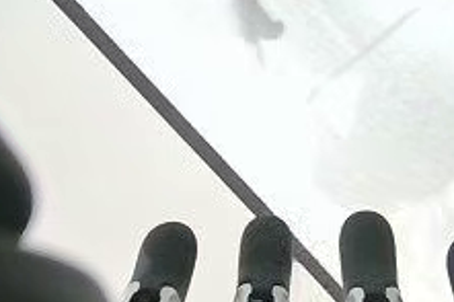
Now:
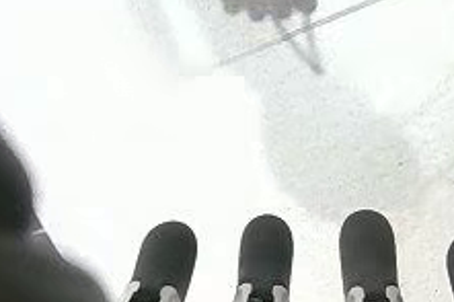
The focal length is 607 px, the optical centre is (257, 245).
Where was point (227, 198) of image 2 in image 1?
[451, 141]
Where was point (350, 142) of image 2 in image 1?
out of view
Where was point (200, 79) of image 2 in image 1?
[399, 22]
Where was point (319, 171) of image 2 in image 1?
out of view
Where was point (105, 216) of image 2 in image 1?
[325, 200]
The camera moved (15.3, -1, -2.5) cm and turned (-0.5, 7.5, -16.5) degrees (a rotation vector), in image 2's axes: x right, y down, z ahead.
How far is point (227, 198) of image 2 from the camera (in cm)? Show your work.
Match in image 1: (451, 141)
Lens distortion: small
With the camera's turn undone = (451, 141) rotated by (0.5, -7.5, 16.5) degrees = (389, 186)
Shift in x = 389 − 227 = 162 px
Pixels from centre = 389 − 257 = 132 px
Depth = (focal length × move right − pixels from centre × move ahead) ÷ shift = (607 × 15.3 − 132 × (-2.5)) ÷ 162 = (9287.1 − (-330)) ÷ 162 = 9617.1 ÷ 162 = 59.4 cm
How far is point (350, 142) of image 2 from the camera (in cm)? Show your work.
Match in image 1: out of view, so can't triangulate
Depth ≈ 55.9 cm
